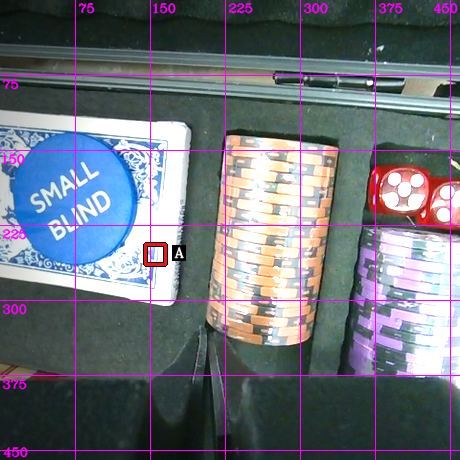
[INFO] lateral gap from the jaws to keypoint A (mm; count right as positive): -19
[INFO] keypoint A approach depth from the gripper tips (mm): 25
